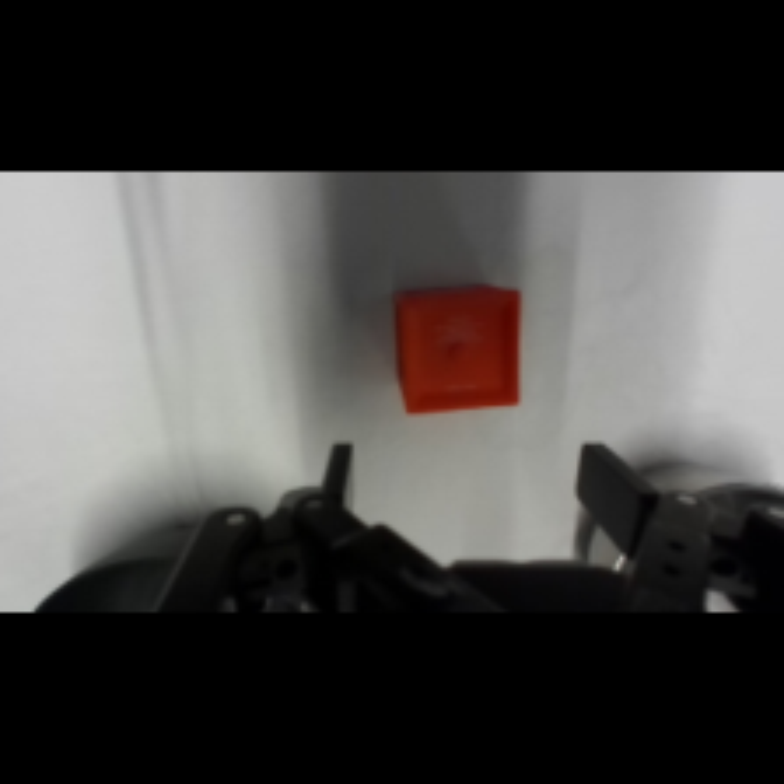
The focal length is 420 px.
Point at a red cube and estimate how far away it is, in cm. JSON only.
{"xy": [460, 348], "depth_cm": 19.9}
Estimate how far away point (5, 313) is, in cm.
23.4
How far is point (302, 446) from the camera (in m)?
0.262
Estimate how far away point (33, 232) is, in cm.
22.3
